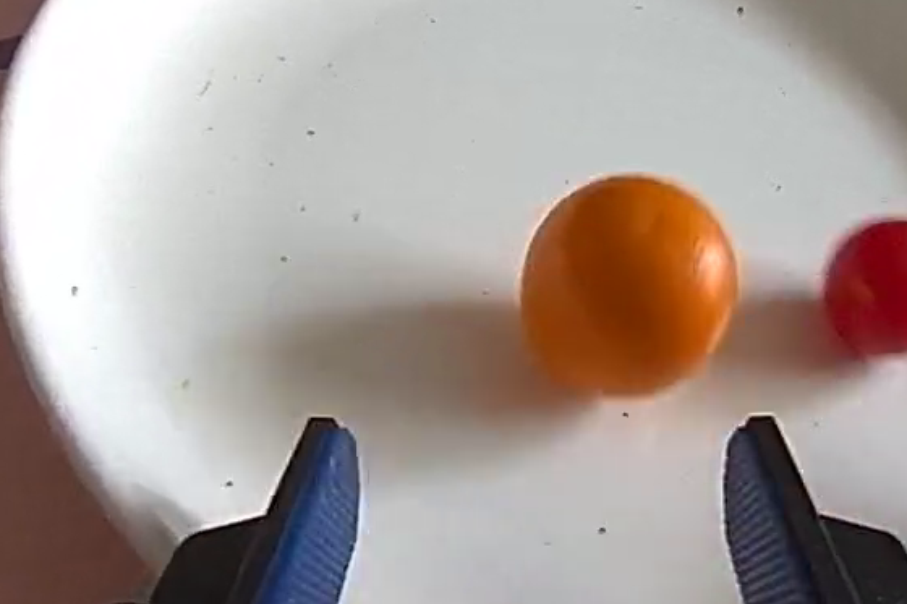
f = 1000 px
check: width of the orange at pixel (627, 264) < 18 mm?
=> No
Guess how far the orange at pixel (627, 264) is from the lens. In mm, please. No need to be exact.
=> Approx. 153 mm
